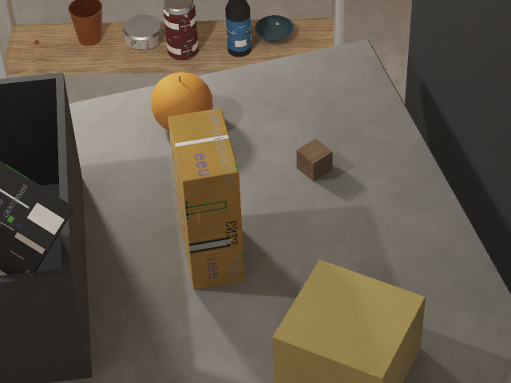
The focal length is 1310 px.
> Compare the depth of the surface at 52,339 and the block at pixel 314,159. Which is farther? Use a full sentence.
Ranking the surface at 52,339 and the block at pixel 314,159 by depth, the farther comes out as the block at pixel 314,159.
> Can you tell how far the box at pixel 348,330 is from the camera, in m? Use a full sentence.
The depth of the box at pixel 348,330 is 1.31 m.
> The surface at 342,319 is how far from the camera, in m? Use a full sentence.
The surface at 342,319 sits 1.32 m from the camera.
